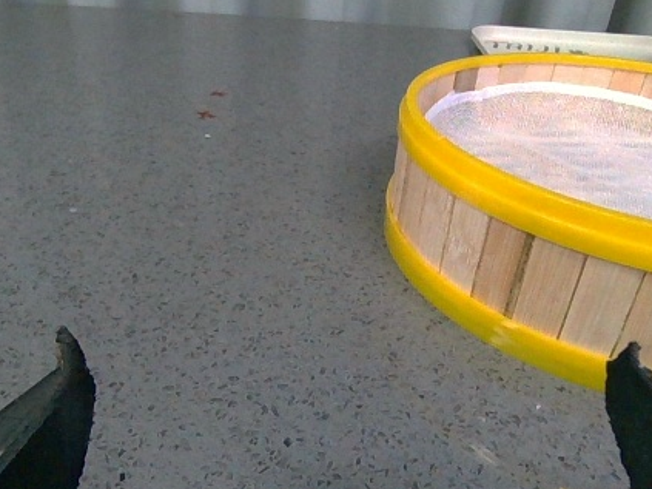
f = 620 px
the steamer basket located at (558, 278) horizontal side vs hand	right
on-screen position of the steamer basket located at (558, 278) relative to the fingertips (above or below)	above
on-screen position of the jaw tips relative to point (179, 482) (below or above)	above
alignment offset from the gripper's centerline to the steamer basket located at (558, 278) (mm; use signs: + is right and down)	(83, 44)
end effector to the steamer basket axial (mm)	99
